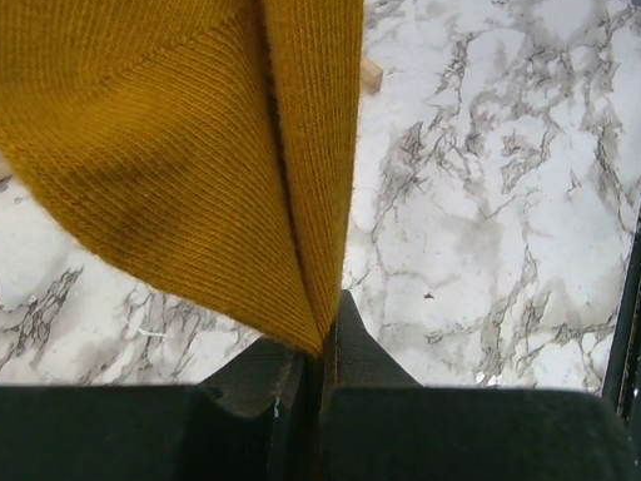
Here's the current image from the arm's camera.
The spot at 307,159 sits 9.0 cm from the camera.
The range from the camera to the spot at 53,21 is 7.3 cm.
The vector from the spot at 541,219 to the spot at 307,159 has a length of 36.8 cm.
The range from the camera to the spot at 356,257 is 38.2 cm.
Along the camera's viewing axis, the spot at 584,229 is 40.2 cm out.
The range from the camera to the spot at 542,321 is 36.2 cm.
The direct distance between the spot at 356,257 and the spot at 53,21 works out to 31.9 cm.
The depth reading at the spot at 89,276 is 36.7 cm.
